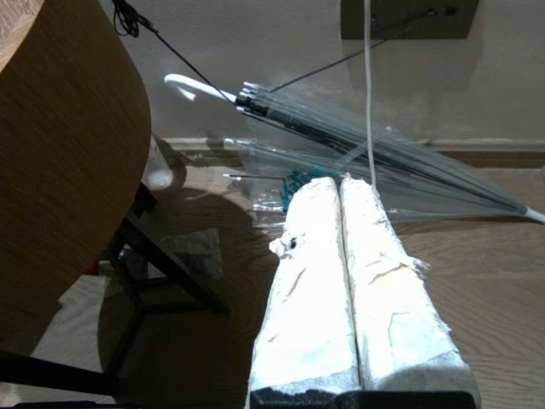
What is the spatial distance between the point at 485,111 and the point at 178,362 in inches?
26.83

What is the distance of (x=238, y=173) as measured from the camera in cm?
87.7

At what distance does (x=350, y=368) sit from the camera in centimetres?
6.9

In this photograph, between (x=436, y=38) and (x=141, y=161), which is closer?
(x=141, y=161)

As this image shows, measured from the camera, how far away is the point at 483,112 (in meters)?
0.697

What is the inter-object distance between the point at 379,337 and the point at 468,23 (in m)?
0.585

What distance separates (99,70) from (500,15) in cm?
49.3

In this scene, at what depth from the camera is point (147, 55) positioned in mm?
666

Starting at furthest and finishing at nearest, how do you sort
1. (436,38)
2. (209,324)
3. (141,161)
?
(209,324), (436,38), (141,161)

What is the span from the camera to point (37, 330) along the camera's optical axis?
799 mm

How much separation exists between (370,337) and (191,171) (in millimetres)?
854

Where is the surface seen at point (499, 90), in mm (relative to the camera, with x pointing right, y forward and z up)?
(360, 645, 180)

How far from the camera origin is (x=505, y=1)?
511mm

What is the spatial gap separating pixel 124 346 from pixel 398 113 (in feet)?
2.036

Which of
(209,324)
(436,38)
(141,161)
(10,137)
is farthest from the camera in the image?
(209,324)

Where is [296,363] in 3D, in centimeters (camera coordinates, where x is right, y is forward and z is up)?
(0.4, 7.1, -2.7)

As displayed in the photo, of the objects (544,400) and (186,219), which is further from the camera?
(186,219)

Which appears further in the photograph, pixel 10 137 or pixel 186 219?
pixel 186 219

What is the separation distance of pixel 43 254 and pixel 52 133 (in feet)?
0.285

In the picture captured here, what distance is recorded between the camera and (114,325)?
77.5 centimetres

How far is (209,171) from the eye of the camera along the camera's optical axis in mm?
895

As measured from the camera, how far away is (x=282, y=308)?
0.081m

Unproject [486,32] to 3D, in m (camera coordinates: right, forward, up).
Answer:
(0.291, 0.555, 0.233)
